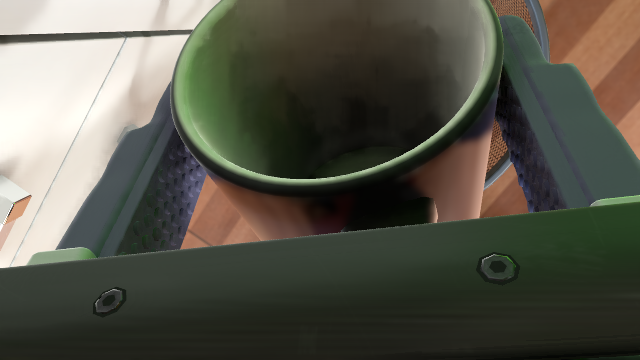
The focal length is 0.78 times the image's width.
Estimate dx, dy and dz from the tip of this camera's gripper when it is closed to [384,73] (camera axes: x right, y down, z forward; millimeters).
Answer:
(15, -6, 24)

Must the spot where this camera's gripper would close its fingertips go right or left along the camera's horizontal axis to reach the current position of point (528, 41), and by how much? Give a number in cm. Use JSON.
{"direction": "right", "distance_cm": 4.3}

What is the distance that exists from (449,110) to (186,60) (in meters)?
0.08

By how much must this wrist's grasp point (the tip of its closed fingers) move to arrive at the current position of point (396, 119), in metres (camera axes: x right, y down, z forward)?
(0.022, 0.008, 0.043)

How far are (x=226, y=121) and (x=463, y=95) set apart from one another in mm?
70

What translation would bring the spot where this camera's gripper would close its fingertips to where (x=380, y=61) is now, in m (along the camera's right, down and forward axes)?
(0.014, -0.009, 0.019)

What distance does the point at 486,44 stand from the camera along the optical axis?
0.362 ft

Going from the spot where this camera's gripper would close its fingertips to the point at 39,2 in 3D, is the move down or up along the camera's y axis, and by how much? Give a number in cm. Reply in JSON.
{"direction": "up", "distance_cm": 8.2}

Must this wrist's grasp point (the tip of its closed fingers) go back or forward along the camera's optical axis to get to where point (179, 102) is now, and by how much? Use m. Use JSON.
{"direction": "back", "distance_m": 0.028}

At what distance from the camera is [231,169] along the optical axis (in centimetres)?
10.6

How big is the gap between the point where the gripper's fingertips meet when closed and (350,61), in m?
0.02

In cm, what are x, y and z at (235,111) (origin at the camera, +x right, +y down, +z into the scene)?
(-2.6, -2.1, 15.5)

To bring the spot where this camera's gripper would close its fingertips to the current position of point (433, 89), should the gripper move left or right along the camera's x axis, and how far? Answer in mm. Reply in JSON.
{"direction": "right", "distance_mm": 30}

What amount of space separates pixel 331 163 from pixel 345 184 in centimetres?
11.3

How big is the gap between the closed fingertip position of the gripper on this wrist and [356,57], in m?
0.02

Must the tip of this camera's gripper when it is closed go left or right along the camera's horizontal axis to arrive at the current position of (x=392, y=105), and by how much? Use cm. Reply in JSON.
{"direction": "right", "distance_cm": 2.0}

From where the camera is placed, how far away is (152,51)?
53.5 centimetres

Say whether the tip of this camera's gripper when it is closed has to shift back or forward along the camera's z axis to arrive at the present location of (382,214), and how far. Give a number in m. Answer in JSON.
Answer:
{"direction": "back", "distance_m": 0.043}

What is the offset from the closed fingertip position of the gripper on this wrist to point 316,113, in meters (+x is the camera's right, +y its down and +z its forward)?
(-0.008, 0.006, 0.038)

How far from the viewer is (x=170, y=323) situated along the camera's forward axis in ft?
0.21
